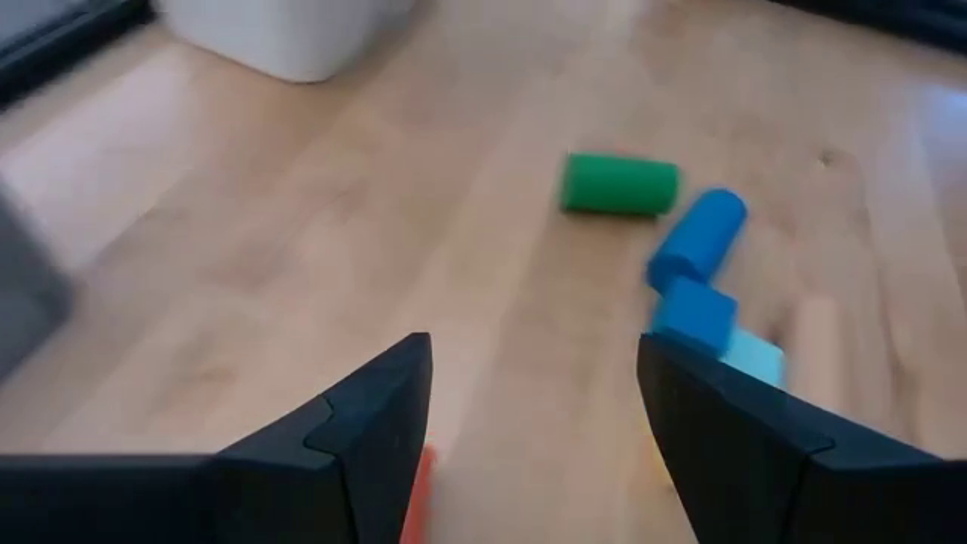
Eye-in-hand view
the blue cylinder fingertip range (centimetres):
16
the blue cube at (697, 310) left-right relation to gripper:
right
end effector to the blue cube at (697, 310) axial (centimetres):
10
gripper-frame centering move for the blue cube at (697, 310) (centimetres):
8 to the right, 3 down
